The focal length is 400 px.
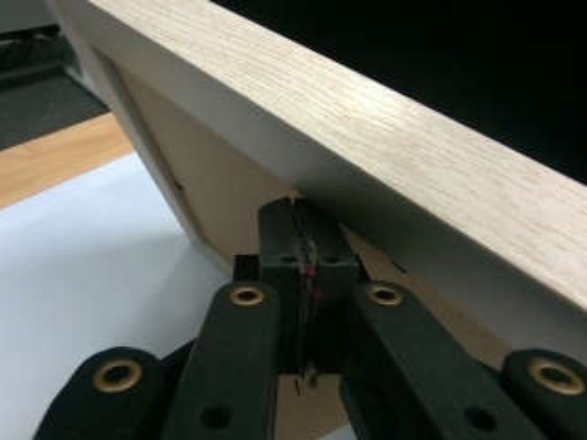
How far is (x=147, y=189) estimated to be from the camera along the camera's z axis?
1.070 ft

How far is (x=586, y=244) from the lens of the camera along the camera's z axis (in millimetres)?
67

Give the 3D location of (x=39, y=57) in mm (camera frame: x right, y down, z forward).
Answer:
(-1129, -723, 1659)

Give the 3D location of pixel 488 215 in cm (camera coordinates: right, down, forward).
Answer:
(3.3, -0.1, 7.0)

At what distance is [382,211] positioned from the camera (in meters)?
0.081

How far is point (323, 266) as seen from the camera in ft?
0.258

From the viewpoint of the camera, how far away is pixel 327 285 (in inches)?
3.15

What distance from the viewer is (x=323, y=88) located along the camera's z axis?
0.087 metres

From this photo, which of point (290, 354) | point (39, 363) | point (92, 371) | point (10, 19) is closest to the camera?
point (92, 371)

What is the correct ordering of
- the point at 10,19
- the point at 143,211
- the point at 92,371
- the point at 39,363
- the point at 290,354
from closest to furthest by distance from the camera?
the point at 92,371, the point at 290,354, the point at 39,363, the point at 143,211, the point at 10,19

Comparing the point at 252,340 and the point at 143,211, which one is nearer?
the point at 252,340

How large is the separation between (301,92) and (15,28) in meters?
1.880

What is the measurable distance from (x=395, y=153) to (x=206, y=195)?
14.3 cm

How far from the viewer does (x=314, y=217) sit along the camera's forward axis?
0.315ft

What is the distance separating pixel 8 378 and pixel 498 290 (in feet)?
0.791

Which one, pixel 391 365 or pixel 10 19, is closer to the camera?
pixel 391 365

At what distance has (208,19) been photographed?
0.100 m

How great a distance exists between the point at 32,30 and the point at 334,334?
2148 mm

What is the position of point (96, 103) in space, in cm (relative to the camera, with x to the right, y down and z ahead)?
(-76.8, -45.4, 147.8)

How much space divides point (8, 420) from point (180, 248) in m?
0.143

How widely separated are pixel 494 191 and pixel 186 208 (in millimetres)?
198

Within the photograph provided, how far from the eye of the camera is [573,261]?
6.6 centimetres

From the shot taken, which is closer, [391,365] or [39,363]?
[391,365]
